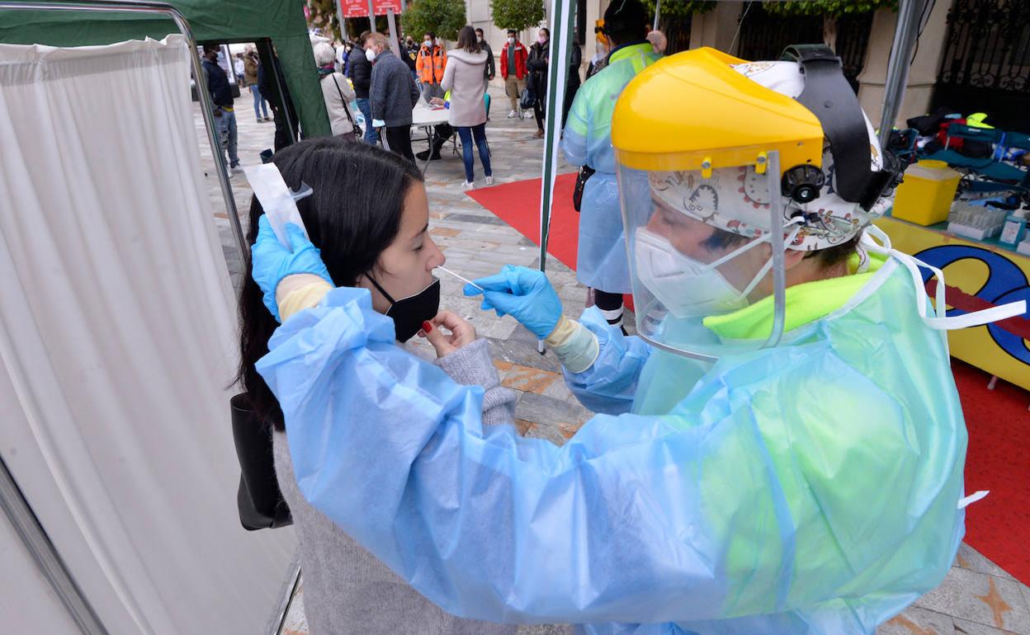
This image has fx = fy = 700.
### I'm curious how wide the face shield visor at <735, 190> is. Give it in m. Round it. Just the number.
0.26

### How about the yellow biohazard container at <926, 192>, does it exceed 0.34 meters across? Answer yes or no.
No

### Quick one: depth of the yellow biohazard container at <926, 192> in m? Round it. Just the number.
2.38

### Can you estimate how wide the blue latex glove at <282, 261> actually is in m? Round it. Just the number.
0.10

